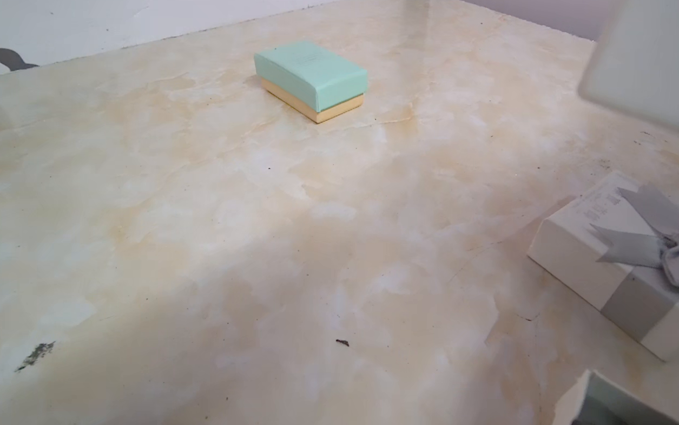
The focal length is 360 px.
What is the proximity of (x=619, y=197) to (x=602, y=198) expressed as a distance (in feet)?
0.035

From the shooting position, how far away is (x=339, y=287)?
17.7 centimetres

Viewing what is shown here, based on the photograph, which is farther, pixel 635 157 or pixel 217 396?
pixel 635 157

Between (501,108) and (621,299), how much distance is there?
206mm

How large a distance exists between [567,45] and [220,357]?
50.7 centimetres

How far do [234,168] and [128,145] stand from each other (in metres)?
0.076

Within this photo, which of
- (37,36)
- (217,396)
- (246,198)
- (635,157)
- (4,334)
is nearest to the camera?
(217,396)

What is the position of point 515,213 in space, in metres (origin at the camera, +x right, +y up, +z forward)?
(0.110, -0.001, 0.214)

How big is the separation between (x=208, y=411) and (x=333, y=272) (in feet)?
0.253

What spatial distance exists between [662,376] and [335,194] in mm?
186

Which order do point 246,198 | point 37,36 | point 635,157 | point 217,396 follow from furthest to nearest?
point 37,36, point 635,157, point 246,198, point 217,396

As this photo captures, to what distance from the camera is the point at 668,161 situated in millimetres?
257

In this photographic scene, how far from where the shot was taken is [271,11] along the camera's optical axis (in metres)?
0.491

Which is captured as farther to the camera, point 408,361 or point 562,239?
point 562,239

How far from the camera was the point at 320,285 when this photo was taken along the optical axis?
178mm

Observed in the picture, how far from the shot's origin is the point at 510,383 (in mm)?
139

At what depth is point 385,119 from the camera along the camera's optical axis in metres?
0.295

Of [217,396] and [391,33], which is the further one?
[391,33]

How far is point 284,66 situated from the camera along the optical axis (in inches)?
11.67

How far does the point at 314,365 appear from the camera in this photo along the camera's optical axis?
0.149 metres

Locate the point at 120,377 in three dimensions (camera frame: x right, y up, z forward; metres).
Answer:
(-0.083, -0.060, 0.149)

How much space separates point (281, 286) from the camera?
7.05 inches

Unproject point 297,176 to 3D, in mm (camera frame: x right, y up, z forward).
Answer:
(-25, 21, 242)
